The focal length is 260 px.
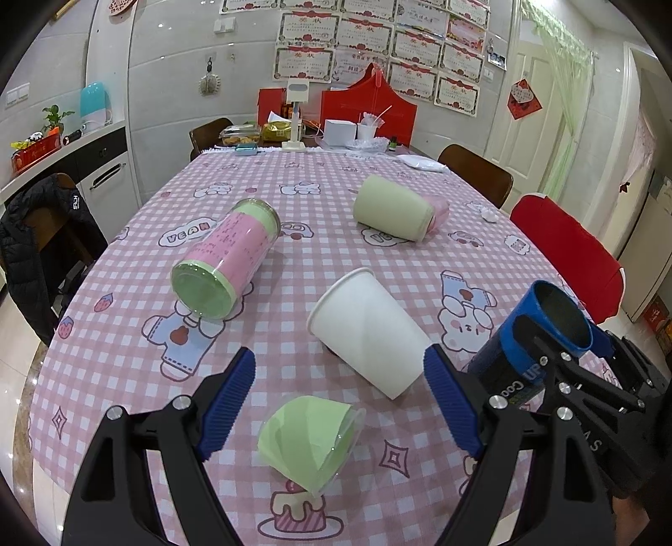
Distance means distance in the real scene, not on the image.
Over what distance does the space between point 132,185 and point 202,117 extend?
1.862 ft

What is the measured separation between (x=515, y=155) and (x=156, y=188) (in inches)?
105.55

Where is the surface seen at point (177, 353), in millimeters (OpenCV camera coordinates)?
(-141, 64, 189)

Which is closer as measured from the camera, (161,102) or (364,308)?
(364,308)

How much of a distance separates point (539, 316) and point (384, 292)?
11.3cm

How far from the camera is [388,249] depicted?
0.35 meters

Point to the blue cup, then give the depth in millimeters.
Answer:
(507, 350), 139 millimeters

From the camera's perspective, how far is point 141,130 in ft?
2.94

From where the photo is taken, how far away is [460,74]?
0.92m

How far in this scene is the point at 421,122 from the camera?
43.97 inches

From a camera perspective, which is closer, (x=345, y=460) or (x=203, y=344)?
(x=345, y=460)

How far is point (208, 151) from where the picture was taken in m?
0.64

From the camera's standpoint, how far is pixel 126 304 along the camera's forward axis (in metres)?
0.21

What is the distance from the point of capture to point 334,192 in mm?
471

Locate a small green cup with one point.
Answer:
(310, 437)

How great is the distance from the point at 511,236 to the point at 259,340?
20.46 inches

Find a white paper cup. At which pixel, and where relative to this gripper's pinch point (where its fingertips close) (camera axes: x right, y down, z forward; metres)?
[365,332], offset (0.019, 0.000, 0.042)

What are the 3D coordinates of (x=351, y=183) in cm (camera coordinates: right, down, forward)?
(2.8, -20.9, 52.7)

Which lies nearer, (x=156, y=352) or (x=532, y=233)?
(x=156, y=352)

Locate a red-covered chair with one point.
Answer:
(567, 251)

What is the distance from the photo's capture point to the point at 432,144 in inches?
47.56
